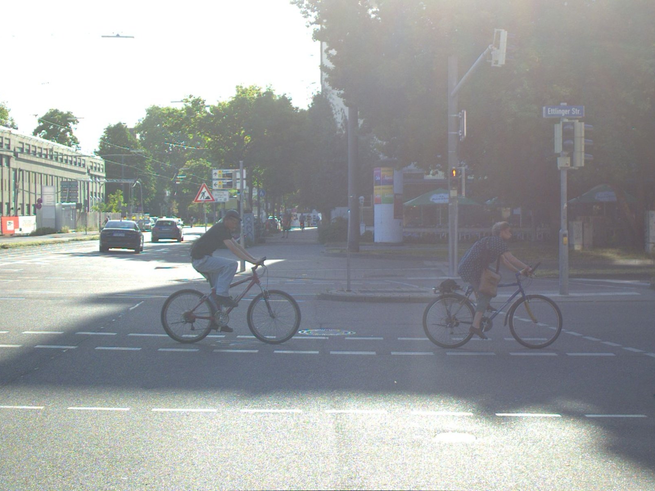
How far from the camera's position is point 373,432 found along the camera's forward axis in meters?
10.5

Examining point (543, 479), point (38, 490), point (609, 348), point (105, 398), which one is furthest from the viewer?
point (609, 348)

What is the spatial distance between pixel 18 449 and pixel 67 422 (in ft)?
4.06

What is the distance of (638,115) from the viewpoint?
44244mm

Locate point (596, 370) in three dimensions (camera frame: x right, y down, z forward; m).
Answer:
(2.86, 1.33, 14.89)

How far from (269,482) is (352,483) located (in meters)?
0.54

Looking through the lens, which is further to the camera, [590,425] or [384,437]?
[590,425]

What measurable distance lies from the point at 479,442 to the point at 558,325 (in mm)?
10090

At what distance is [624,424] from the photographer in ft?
36.6

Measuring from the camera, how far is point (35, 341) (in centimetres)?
1723

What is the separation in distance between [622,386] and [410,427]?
3811mm

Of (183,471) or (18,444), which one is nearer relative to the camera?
(183,471)

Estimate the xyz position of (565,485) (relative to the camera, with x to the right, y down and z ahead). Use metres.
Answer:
(1.44, 1.45, 8.52)

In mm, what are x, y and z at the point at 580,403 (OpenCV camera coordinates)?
(2230, 1386, 12365)

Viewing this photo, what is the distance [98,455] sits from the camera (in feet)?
30.4

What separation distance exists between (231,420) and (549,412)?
2728 mm

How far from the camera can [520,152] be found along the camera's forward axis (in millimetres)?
46858

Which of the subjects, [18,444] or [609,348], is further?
[609,348]

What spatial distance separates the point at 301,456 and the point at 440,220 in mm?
68259

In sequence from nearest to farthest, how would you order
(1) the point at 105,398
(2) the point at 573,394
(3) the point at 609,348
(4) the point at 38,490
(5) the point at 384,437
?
(4) the point at 38,490 < (5) the point at 384,437 < (1) the point at 105,398 < (2) the point at 573,394 < (3) the point at 609,348

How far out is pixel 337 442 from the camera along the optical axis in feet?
32.7

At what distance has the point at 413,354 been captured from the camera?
16.4m

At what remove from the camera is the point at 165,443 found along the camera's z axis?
31.9ft
